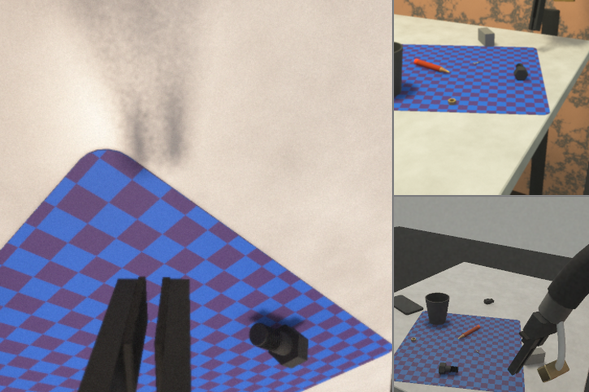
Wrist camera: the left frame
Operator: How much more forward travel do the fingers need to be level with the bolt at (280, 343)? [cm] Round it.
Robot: 8 centimeters.
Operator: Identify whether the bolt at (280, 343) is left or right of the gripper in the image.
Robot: Right.
